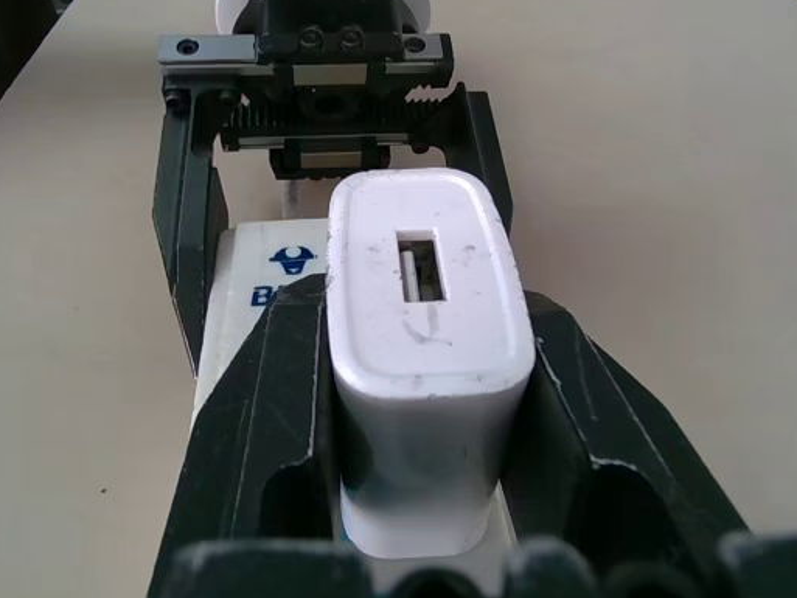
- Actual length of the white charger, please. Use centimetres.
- Around 5.5 centimetres, longest side.
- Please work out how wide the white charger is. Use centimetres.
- The white charger: about 2.2 centimetres.
